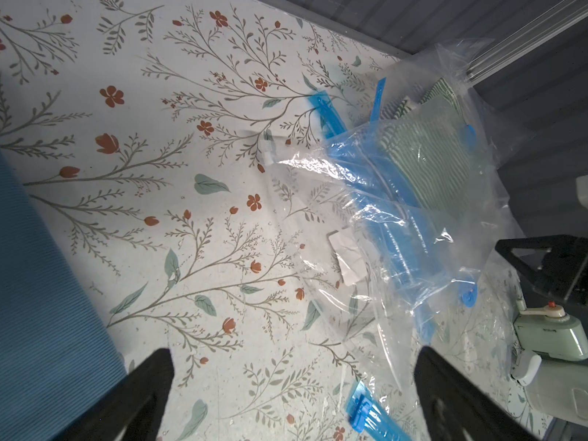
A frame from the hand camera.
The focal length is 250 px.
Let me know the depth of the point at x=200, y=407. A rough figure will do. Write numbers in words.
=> nineteen centimetres
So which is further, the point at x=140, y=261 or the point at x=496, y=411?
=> the point at x=140, y=261
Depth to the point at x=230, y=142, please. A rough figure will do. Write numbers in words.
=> twenty-five centimetres
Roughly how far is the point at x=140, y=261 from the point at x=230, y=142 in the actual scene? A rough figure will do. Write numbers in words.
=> thirteen centimetres
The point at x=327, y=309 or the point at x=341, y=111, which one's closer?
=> the point at x=327, y=309
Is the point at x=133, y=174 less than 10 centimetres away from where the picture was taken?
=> no
